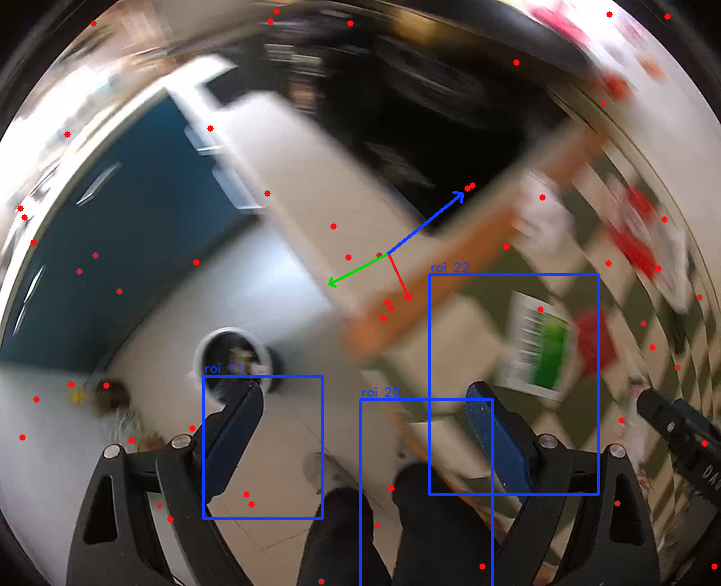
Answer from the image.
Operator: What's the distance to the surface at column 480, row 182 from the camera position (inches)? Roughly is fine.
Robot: 10
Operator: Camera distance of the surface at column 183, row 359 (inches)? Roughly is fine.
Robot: 38
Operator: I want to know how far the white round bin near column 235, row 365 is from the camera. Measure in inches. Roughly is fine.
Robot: 33
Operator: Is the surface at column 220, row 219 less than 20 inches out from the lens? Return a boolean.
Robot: False
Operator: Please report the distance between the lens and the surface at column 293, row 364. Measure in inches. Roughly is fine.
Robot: 38
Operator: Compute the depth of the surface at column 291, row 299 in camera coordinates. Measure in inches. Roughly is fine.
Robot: 40
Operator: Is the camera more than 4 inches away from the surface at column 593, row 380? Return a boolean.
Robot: True
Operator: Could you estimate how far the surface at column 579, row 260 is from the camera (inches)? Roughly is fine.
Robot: 9
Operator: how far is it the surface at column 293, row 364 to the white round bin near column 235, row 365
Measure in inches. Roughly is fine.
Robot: 9
